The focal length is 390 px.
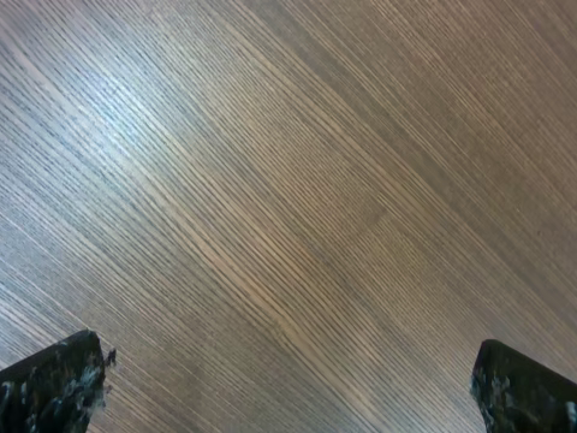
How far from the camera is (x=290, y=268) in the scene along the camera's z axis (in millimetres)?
227

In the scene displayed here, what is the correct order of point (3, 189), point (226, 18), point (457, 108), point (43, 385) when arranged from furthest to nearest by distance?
point (457, 108) > point (226, 18) > point (3, 189) > point (43, 385)

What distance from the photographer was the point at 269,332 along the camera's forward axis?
0.223 meters

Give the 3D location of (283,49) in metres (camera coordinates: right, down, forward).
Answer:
(-0.003, -0.099, 0.231)

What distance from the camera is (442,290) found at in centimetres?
24.8

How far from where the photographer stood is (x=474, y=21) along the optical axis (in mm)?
262

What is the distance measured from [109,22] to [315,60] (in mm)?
116

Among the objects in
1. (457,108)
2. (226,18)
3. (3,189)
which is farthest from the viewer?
(457,108)

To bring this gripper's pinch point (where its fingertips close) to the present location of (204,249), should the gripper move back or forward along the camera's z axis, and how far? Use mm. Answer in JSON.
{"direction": "forward", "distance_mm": 121}

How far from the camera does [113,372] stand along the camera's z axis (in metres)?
0.204

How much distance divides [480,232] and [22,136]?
27.4cm

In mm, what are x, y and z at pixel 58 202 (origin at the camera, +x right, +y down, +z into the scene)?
(-118, -7, 201)

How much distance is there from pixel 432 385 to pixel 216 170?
0.188 m

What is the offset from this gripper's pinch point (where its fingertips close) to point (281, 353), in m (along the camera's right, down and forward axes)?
(-0.004, 0.044, 0.129)

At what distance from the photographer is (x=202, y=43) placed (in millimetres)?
221

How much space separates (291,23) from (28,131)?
0.514 ft

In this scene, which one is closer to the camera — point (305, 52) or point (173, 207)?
point (173, 207)

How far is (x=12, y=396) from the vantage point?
0.218ft

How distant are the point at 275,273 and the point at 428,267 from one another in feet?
0.324

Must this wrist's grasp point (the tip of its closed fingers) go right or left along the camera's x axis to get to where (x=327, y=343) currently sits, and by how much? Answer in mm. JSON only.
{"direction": "right", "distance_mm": 23}

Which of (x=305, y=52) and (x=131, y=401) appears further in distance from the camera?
(x=305, y=52)

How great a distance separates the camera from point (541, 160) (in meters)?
0.270

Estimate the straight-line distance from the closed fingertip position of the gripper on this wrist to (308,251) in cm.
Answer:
13.6

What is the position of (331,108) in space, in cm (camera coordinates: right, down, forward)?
(2.6, -6.5, 23.6)

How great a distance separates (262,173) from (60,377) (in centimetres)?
16.0

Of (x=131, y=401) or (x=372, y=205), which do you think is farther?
(x=372, y=205)

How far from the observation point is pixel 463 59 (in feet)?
0.849
